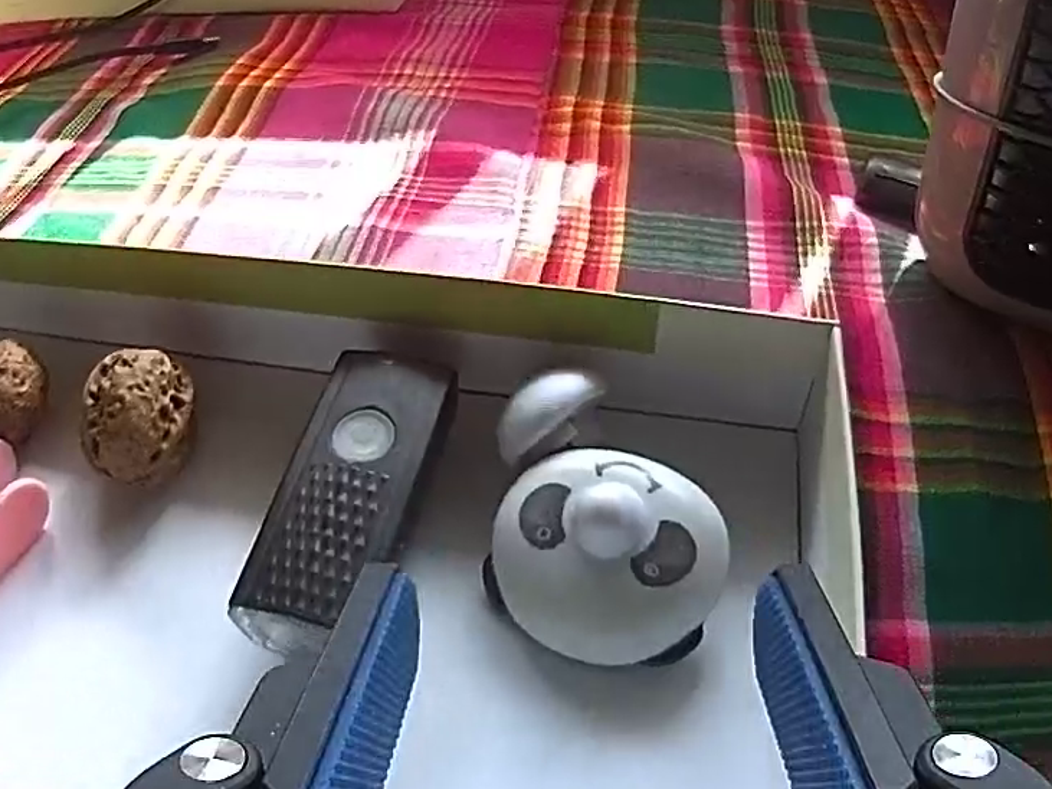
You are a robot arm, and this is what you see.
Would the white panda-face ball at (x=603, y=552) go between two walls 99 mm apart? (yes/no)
Yes.
